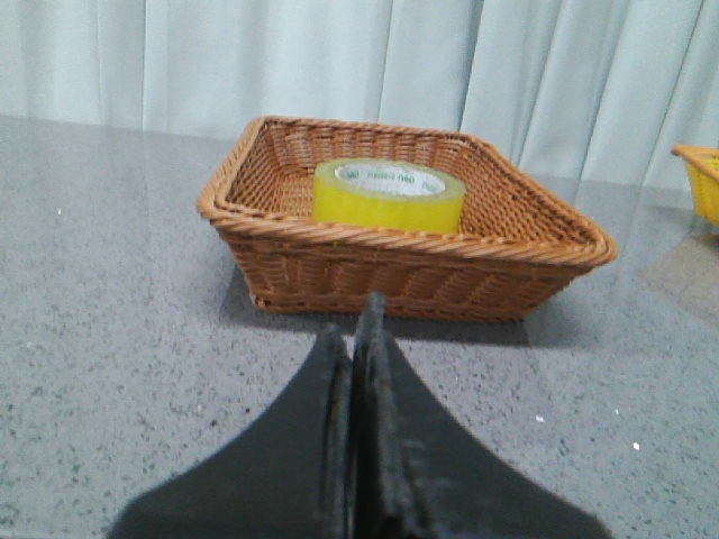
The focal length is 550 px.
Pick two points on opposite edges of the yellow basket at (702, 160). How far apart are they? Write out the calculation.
Actual span ≈ 7.7 cm
Edge pixels: (695, 147), (695, 211)
Span in the image = 211 - 147 = 64 px
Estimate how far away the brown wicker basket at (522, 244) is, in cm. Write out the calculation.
Actual span ≈ 23.7 cm
Edge pixels: (200, 211), (599, 228)
Span in the image = sqrt((599 - 200)^2 + (228 - 211)^2) = 399 px
Depth = focal length * actual span / span in the image = 550 * 23.7 / 399 = 32.7 cm
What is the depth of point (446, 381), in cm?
28.8
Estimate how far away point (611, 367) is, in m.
0.322
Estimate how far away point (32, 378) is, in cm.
25.3
